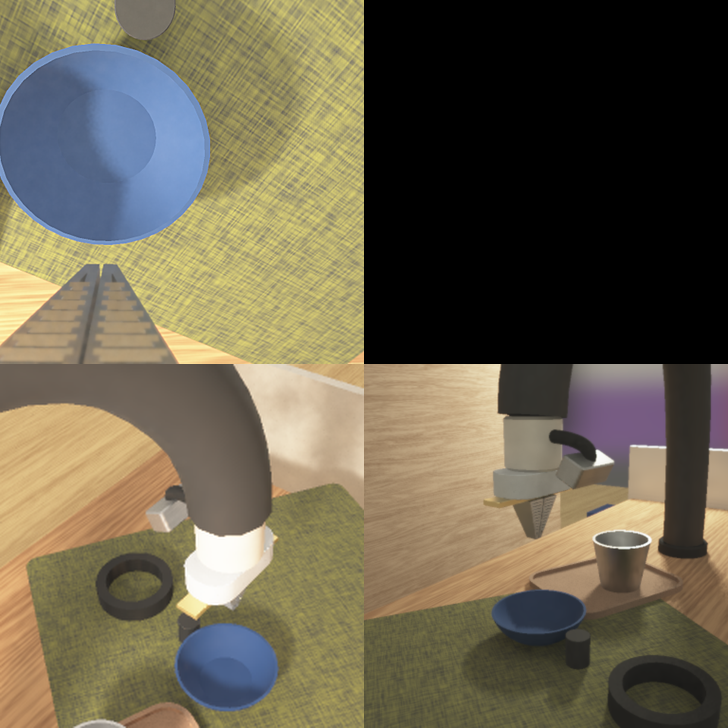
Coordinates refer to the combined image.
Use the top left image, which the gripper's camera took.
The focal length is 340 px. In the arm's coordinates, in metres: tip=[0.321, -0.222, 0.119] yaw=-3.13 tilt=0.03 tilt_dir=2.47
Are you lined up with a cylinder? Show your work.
Cylinder: pixel (145, 17)
Spot straight below the gripper: (118, 135)
Offset right in the picture: about 0.014 m
Offset up in the picture: about 0.067 m
Picture right, in the arm's axes = (cos(yaw), sin(yaw)) = (cos(-3.13), sin(-3.13)) = (-1.000, -0.012)
Picture up, in the arm's axes = (-sin(yaw), cos(yaw)) = (0.012, -1.000)
Move = offset right * picture right + offset up * picture up = 0.014 * (-1.000, -0.012) + 0.067 * (0.012, -1.000) = (-0.013, -0.067) m
Target = tip + move = (0.321, -0.222) + (-0.013, -0.067) = (0.308, -0.289) m
Distance to move = sqrt((-0.013)^2 + (-0.067)^2) = 0.068 m
Lined up (within 0.02 m)? 0.068 >= 0.02, so no
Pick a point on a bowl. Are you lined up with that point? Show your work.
Bowl: pixel (102, 144)
Spot straight below the gripper: (118, 135)
Offset right in the picture: about -0.011 m
Offset up in the picture: about -0.006 m
Picture right, in the arm's axes = (cos(yaw), sin(yaw)) = (cos(-3.13), sin(-3.13)) = (-1.000, -0.012)
Picture up, in the arm's axes = (-sin(yaw), cos(yaw)) = (0.012, -1.000)
Move = offset right * picture right + offset up * picture up = -0.011 * (-1.000, -0.012) + (-0.006) * (0.012, -1.000) = (0.011, 0.006) m
Target = tip + move = (0.321, -0.222) + (0.011, 0.006) = (0.332, -0.216) m
Distance to move = sqrt(0.011^2 + 0.006^2) = 0.013 m
Lined up (within 0.02 m)? 0.013 < 0.02, so yes
